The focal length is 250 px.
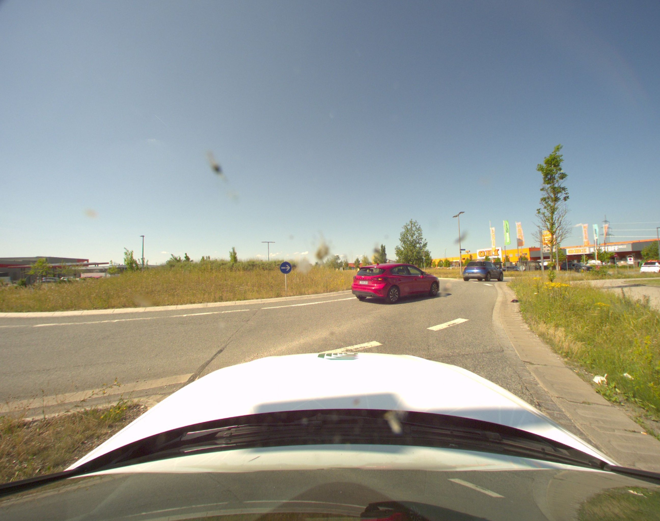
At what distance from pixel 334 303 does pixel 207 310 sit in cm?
441

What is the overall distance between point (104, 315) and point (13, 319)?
2795mm

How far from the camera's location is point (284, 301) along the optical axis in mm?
10018

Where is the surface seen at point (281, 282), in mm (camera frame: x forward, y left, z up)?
(13934, 2988, -1317)

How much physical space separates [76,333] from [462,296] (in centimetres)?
1219

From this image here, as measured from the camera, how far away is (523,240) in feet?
147

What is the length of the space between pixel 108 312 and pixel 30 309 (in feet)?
12.5

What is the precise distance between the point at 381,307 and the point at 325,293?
14.1 ft

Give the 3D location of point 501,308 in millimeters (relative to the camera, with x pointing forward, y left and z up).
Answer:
(7440, -5037, -1463)

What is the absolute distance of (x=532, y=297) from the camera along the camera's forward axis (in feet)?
28.2

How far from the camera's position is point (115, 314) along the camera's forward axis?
8.40m

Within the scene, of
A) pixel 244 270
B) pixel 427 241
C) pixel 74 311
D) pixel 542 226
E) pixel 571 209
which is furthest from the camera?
pixel 427 241

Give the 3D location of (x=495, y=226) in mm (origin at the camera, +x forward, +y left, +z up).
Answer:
(42915, -28013, 5575)

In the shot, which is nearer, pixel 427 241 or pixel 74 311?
pixel 74 311

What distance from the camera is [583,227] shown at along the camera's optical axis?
170 feet

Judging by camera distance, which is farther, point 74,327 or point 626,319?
point 74,327

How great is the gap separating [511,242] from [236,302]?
4913 centimetres

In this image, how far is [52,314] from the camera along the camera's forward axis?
341 inches

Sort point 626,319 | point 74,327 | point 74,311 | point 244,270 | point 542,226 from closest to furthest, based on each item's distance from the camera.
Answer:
1. point 626,319
2. point 74,327
3. point 74,311
4. point 542,226
5. point 244,270

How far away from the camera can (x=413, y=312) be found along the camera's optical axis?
7.07 metres

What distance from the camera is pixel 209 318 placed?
23.5 feet

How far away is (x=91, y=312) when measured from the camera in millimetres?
8610
